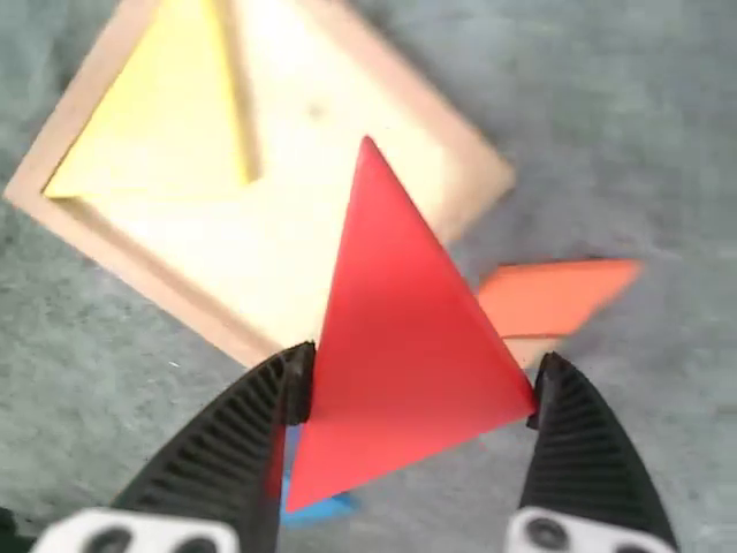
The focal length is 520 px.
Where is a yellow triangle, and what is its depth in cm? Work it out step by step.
Location: (162, 137)
Endpoints: (146, 33), (146, 196)
Size in the image = 196 - 33 = 163 px
Real size ≈ 5.1 cm
Distance = focal length × real size / size in the image = 520 × 5.1 / 163 = 16.3 cm
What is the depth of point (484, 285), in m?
0.197
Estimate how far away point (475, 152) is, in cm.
17.1
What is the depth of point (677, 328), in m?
0.205
